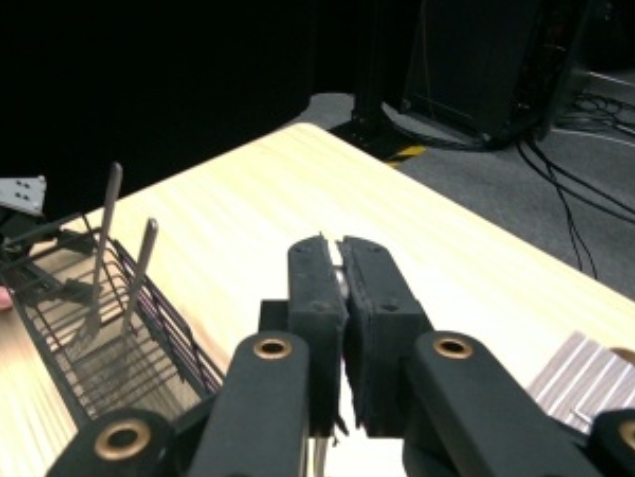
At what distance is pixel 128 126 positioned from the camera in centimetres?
133.1

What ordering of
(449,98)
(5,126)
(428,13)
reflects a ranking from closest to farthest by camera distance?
(5,126)
(428,13)
(449,98)

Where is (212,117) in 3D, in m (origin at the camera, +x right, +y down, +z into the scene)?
(-0.349, -0.399, 1.510)

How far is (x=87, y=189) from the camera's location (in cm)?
136.0

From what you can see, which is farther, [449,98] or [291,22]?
[449,98]

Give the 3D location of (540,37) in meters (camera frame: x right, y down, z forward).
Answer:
(0.750, -0.678, 1.592)

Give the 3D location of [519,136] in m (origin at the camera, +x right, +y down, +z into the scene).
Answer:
(0.813, -0.410, 1.904)

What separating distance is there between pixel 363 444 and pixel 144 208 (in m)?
0.401

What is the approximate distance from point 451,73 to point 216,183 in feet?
4.627

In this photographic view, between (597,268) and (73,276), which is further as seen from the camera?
(597,268)

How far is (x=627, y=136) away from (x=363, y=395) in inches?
91.21

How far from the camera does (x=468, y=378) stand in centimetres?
6.4

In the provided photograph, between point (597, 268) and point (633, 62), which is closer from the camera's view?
point (597, 268)

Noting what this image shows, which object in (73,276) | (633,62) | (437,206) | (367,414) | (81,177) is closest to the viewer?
(367,414)

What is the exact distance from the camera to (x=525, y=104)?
5.908ft

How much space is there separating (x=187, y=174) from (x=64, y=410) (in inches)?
14.15

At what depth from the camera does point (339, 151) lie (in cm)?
69.4

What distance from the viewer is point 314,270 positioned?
94 millimetres

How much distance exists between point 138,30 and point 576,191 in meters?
1.529

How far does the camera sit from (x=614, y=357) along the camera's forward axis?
429 mm

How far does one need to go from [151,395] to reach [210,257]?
176mm

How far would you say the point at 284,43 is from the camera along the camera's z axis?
1.536 m

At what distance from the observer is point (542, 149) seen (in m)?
1.894
